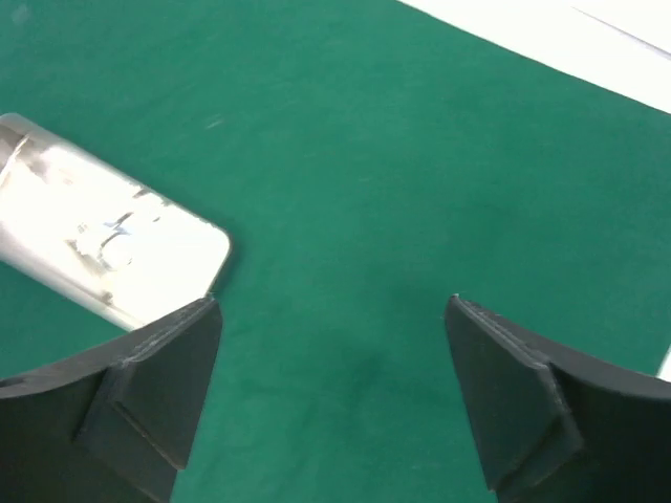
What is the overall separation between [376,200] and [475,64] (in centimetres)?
12.7

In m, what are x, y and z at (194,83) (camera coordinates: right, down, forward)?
(-0.108, -0.130, 0.318)

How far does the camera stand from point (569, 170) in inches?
11.77

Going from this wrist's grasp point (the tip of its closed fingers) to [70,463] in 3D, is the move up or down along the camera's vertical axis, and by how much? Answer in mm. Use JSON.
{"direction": "down", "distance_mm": 17}

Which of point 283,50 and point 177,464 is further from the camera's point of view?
point 283,50

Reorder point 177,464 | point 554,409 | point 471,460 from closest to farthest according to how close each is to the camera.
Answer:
point 554,409 → point 177,464 → point 471,460

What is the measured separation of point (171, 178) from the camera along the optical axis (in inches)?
12.39

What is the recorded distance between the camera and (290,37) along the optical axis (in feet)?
1.04

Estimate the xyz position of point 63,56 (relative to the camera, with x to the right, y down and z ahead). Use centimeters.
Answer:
(-21.5, -15.5, 32.5)

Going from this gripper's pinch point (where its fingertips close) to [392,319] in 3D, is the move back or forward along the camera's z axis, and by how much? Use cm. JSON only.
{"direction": "forward", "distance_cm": 15.0}

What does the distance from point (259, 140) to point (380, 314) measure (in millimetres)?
158

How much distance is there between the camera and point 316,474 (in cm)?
29.5

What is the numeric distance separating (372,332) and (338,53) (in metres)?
0.21

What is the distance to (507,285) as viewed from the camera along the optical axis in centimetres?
29.6

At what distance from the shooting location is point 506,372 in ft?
0.32

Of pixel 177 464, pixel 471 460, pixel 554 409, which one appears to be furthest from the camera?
pixel 471 460

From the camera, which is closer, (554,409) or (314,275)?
(554,409)

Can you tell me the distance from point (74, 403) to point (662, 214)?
36.3cm

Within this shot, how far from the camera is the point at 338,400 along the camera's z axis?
0.978 ft

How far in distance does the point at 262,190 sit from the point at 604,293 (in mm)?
259

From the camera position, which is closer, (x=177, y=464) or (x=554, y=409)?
(x=554, y=409)

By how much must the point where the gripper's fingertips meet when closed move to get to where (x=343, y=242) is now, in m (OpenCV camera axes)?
(0.010, -0.024, 0.155)

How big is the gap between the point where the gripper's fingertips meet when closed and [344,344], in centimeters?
16.0

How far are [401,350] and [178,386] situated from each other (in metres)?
0.21

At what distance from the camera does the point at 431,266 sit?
300mm

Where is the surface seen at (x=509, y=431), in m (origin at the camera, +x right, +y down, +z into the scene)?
(0.041, 0.043, 0.096)

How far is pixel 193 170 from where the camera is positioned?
1.030 feet
